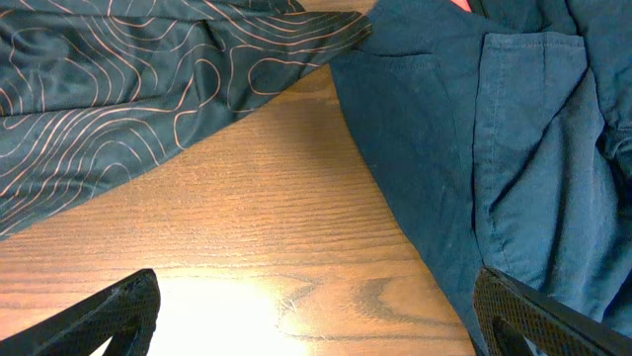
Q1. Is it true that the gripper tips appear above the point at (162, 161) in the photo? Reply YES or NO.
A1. NO.

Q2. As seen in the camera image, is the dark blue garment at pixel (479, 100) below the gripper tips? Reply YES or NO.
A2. NO.

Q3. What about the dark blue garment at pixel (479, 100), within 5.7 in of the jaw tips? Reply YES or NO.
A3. NO.

